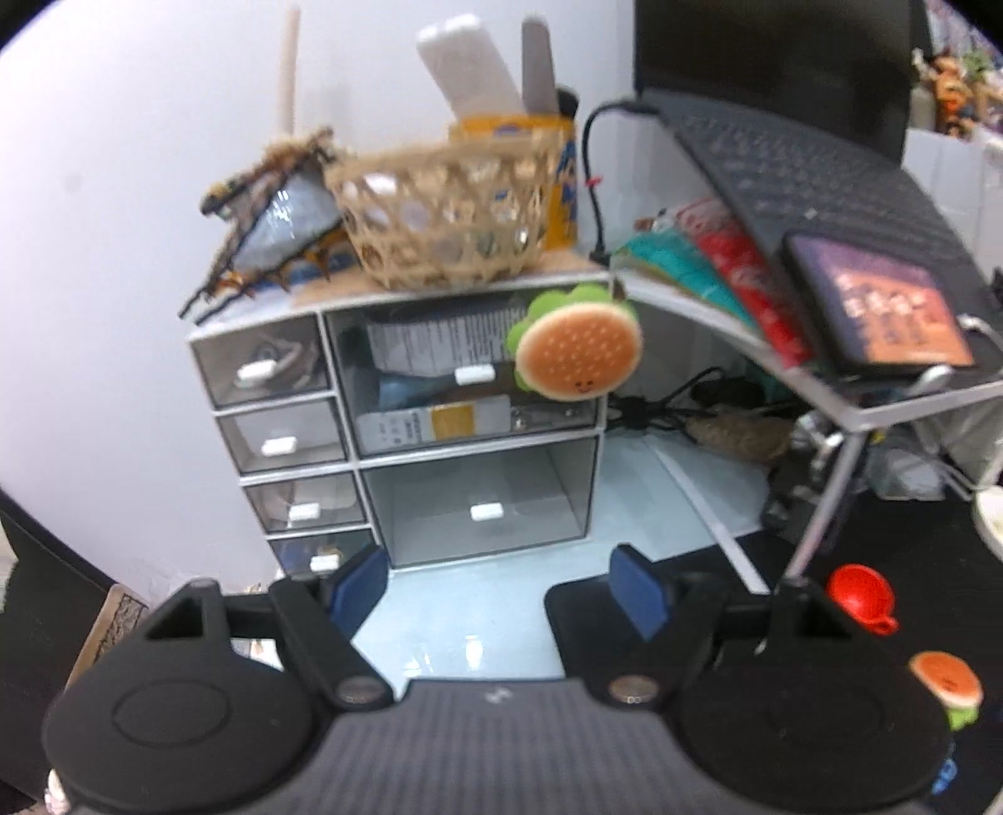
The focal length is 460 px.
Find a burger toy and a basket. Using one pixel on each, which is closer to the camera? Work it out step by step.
Burger toy: at (576, 346), depth: about 20.4 cm
Basket: at (454, 213), depth: about 17.6 cm
Compare the depths: 17.6 < 20.4
Closer: basket
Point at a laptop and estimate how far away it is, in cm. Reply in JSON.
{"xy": [785, 100], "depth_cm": 24.5}
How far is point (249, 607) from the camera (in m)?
0.084
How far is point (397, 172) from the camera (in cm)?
16.0
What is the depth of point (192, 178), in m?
0.263
